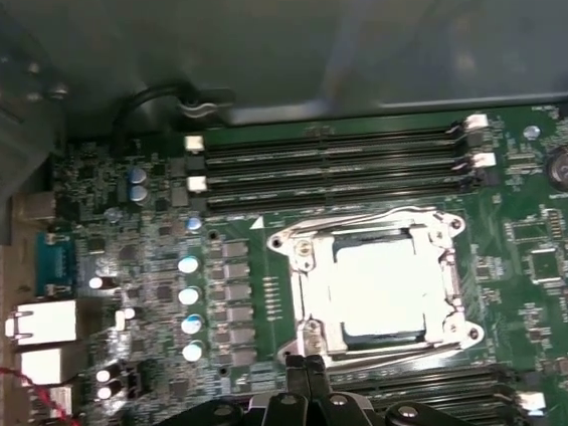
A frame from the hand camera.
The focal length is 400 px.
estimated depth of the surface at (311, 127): 8.4 inches
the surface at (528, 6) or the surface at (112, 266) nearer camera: The surface at (528, 6)
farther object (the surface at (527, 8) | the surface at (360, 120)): The surface at (360, 120)
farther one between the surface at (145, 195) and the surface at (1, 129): The surface at (145, 195)
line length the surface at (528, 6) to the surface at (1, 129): 7.3 inches
